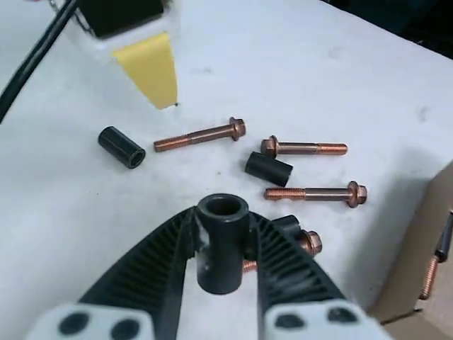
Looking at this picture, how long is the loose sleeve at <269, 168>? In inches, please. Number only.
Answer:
1.3
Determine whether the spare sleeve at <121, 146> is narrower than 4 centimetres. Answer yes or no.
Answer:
yes
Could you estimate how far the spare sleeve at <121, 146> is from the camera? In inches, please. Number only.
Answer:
9.0
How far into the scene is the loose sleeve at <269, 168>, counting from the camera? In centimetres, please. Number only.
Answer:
23.4
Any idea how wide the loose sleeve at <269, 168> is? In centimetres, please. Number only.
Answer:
1.6
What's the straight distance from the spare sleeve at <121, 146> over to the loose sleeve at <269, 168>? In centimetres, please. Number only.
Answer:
10.8
